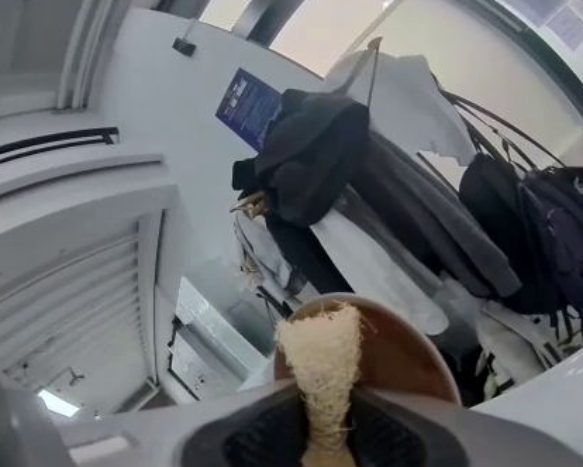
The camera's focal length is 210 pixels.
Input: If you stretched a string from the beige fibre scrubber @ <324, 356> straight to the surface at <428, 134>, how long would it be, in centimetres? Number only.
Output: 69.6
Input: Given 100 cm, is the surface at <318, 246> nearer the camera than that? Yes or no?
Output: yes
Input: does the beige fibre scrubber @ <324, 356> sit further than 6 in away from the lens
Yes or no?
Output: no
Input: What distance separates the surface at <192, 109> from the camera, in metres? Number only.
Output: 1.324
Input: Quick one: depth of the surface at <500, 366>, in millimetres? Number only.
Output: 424
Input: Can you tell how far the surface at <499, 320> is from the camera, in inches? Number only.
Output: 20.0
